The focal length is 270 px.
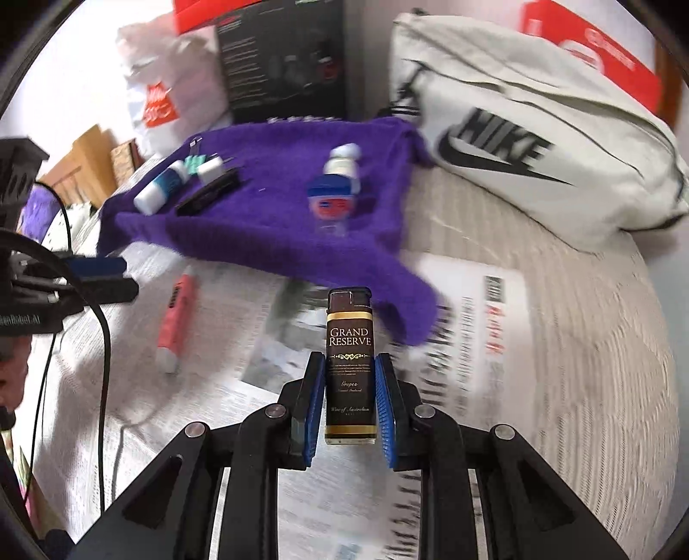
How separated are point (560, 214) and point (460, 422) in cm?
21.5

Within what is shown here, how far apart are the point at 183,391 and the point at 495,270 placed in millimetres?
233

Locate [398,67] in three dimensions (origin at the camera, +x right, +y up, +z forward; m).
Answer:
(0.054, 0.249, 0.211)

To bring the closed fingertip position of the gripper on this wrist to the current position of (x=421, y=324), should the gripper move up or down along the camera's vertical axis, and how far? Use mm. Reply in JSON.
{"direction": "up", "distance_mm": 19}

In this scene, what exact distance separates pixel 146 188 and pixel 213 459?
0.312 m

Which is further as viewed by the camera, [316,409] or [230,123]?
[230,123]

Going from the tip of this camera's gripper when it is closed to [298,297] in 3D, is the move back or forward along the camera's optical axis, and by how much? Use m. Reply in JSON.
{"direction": "forward", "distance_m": 0.049}

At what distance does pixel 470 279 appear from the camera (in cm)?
17.3

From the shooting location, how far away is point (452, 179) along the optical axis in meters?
0.261

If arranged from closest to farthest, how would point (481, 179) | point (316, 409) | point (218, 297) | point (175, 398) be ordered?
point (316, 409) → point (175, 398) → point (218, 297) → point (481, 179)

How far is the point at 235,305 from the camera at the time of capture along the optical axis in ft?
0.580

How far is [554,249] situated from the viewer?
7.91 inches

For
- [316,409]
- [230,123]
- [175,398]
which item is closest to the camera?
[316,409]

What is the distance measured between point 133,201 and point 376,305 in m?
0.327

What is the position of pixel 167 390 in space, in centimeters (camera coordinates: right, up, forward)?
(-12.2, -6.5, 13.8)

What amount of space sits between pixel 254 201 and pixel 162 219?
92 mm

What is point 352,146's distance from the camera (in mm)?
254

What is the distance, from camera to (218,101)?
0.322 metres

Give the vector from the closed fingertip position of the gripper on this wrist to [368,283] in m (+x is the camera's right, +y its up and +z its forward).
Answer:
(0.010, 0.042, 0.027)

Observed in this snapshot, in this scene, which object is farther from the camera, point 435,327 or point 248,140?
point 248,140

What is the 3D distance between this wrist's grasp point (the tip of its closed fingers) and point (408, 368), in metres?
0.037

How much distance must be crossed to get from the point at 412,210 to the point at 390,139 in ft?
0.324

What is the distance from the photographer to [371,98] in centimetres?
37.0

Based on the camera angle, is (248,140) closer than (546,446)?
No

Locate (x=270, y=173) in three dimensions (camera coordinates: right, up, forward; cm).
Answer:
(-9.0, 13.5, 26.8)

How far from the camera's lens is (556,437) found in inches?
4.33

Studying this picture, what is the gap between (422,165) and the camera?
0.899 feet
